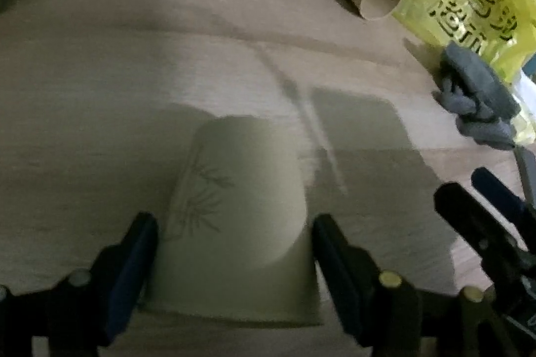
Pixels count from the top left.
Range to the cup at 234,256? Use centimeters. 8.9 cm.
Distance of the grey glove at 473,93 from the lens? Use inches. 10.5 in.
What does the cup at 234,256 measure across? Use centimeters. 5.2 cm.
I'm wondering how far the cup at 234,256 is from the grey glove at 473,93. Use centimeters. 34.6 cm.
